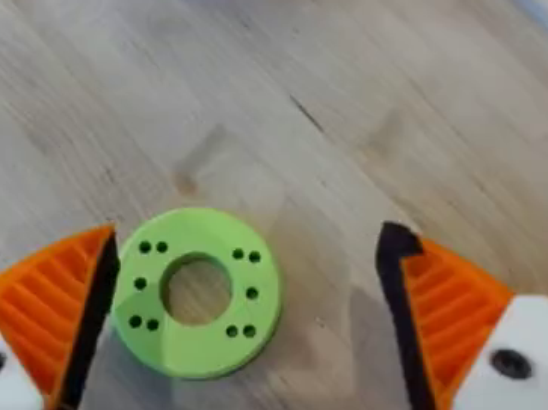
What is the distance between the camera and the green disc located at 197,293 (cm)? Depth: 29.6 cm.
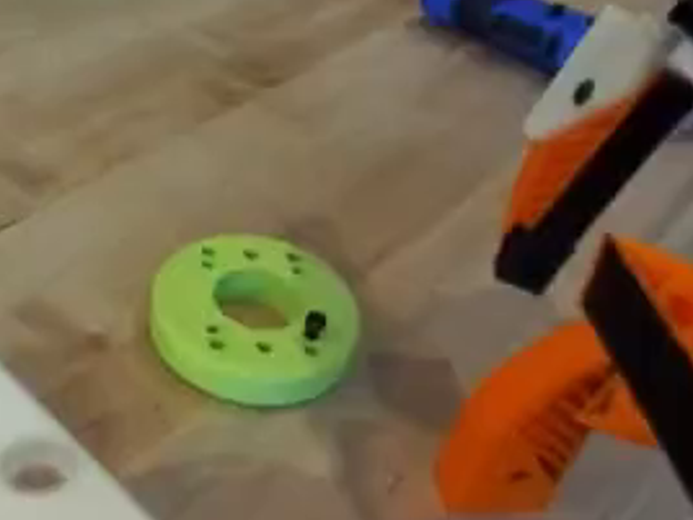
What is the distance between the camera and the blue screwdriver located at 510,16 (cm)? Depth: 65.2 cm.
